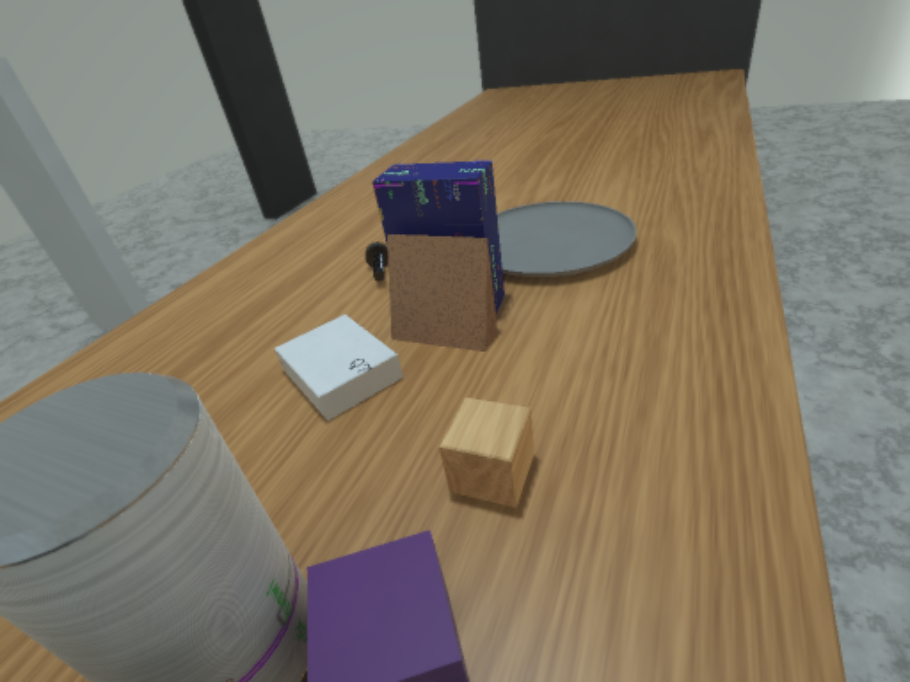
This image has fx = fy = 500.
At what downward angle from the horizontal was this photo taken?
35°

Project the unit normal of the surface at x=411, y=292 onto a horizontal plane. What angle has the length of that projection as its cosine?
20°

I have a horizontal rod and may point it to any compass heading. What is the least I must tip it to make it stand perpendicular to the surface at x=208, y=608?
0°

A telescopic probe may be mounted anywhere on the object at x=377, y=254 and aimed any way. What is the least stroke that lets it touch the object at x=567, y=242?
2.8 in

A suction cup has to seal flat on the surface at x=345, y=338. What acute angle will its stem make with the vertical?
0°

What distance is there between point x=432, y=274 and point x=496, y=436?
5.8 in

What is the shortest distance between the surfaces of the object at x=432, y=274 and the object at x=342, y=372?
0.7 in

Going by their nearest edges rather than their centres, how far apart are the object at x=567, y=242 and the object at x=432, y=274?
2.5 in

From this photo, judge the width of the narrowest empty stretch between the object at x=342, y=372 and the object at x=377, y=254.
2.7 in

